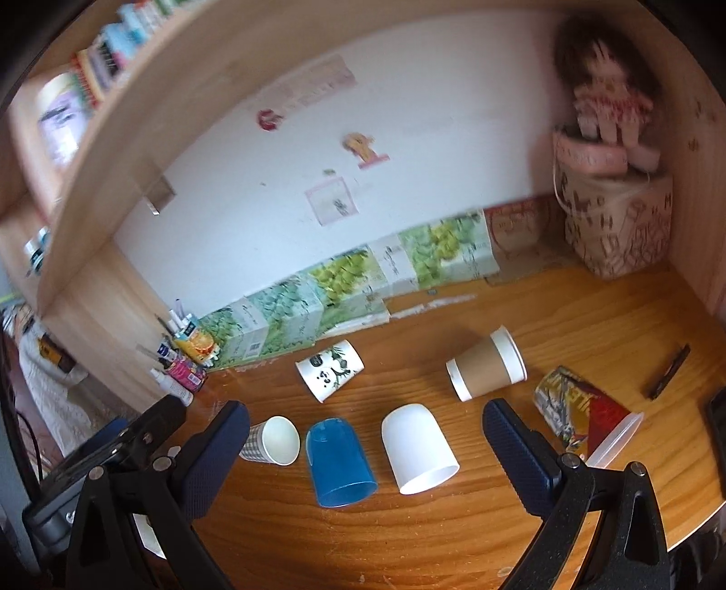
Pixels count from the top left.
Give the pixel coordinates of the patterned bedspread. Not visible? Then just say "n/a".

n/a

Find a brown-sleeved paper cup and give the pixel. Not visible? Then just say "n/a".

(487, 370)

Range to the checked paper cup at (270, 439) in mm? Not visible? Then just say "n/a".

Roughly 337 mm.

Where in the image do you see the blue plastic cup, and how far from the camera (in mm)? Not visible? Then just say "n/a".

(338, 460), 278 mm

